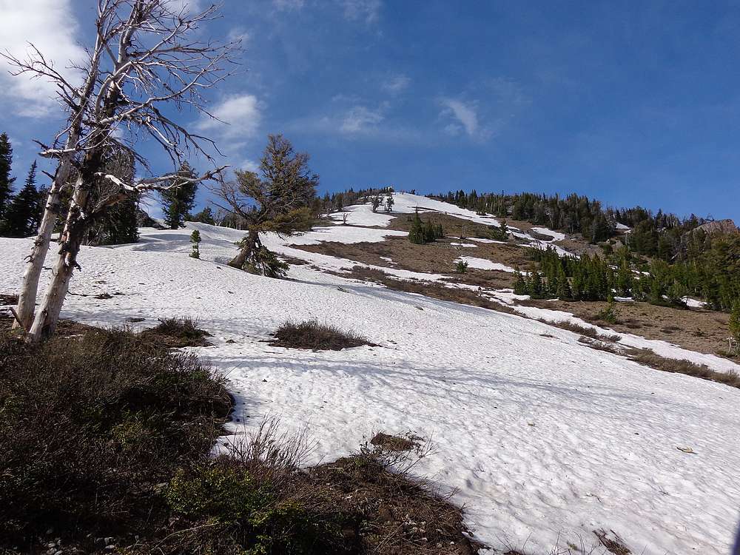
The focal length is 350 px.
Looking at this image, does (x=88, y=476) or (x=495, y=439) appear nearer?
(x=88, y=476)

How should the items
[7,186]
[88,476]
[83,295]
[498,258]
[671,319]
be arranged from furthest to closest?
[498,258] → [7,186] → [671,319] → [83,295] → [88,476]

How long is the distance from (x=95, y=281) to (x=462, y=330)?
1444 cm

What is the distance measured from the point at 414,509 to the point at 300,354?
219 inches

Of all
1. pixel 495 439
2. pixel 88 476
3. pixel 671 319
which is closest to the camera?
pixel 88 476

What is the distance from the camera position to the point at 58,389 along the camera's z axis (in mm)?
3133

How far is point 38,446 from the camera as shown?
7.40ft

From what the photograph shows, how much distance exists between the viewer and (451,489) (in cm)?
385

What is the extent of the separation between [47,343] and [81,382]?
7.07 ft

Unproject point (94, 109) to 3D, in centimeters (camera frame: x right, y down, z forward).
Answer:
(-453, -276, 574)

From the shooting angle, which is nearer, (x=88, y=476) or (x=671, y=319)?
(x=88, y=476)

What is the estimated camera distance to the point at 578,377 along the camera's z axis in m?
11.0

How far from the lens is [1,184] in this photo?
35.2 meters

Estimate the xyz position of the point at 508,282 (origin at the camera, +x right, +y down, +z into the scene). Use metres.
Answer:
(16.56, 0.58, 41.88)

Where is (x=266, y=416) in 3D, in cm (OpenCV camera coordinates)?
(-142, 190, 477)

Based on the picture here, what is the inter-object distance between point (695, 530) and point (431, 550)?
10.9 feet

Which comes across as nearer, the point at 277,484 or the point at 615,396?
the point at 277,484

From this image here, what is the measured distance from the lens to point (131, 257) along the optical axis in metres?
17.0

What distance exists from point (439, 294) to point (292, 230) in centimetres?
1304

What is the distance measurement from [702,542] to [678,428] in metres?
4.97

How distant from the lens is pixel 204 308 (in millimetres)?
11438

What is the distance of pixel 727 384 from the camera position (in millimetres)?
14711

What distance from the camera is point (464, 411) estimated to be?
250 inches
